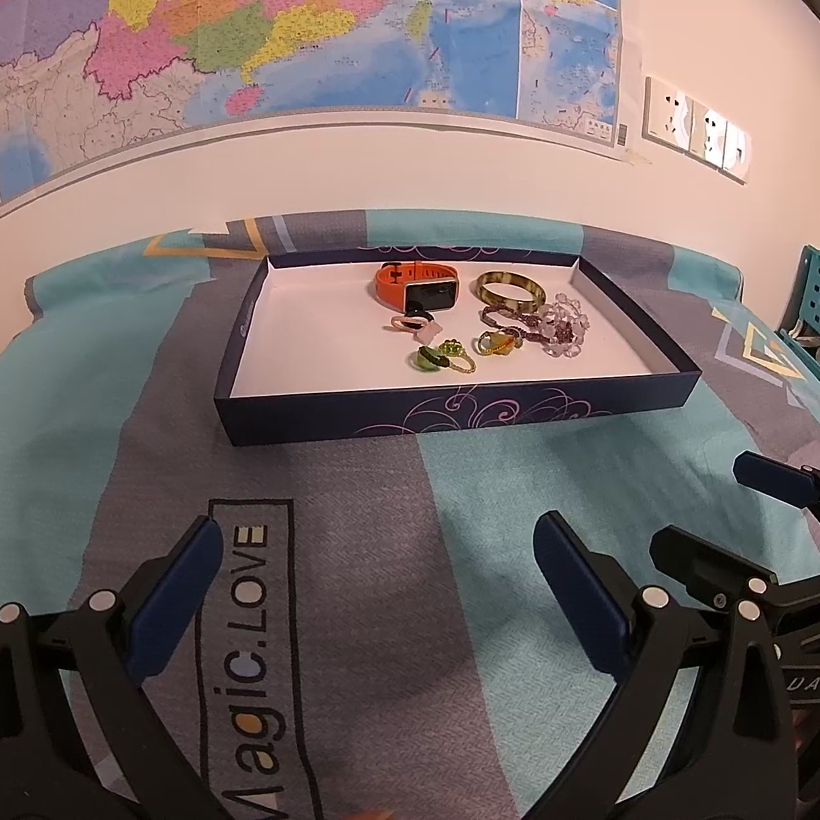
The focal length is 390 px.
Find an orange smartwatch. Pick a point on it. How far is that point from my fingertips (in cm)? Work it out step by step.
Where the fingertips would meet: at (376, 508), depth ≈ 13.1 cm
Orange smartwatch: at (407, 286), depth ≈ 26.5 cm
Forward = object depth - fingertip depth = 26.5 - 13.1 = 13.4 cm
Right of the fingertips ≈ 2.2 cm
Down from the fingertips ≈ -12.1 cm
Distance = √(forward² + right² + down²) = √(13.4² + 2.2² + (-12.1)²) = 18.2 cm
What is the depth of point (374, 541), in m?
0.15
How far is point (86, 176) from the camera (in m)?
0.28
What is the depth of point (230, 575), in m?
0.14
